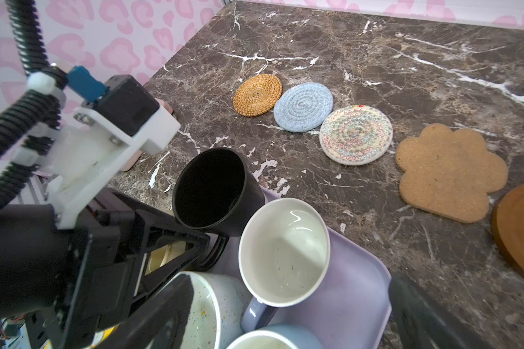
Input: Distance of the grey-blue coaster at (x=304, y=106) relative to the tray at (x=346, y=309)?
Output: 28.7 cm
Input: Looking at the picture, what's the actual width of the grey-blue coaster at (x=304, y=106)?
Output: 10.8 cm
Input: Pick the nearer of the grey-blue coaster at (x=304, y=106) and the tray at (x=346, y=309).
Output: The tray
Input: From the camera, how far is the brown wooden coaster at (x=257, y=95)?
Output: 41.3 cm
